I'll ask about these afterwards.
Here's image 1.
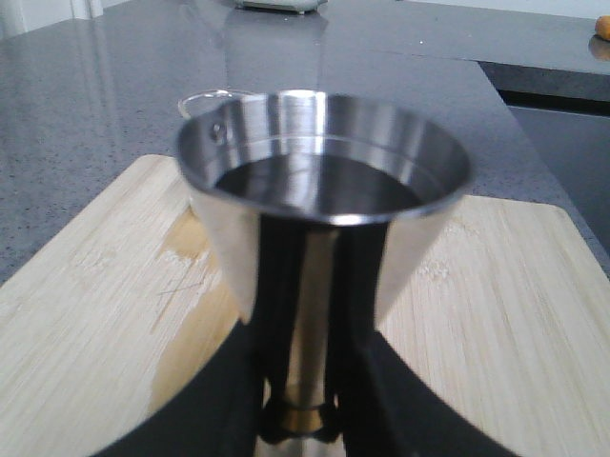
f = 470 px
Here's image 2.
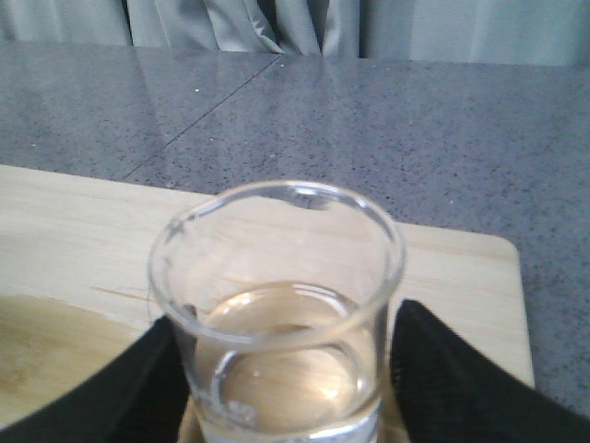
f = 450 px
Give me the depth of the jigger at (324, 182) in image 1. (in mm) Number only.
101
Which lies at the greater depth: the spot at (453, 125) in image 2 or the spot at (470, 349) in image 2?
spot at (453, 125) in image 2
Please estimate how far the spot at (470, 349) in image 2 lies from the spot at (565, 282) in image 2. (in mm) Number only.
126
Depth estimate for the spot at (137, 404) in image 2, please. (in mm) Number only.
77
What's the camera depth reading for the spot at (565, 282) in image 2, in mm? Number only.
188
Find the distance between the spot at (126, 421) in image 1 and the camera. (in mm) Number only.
153
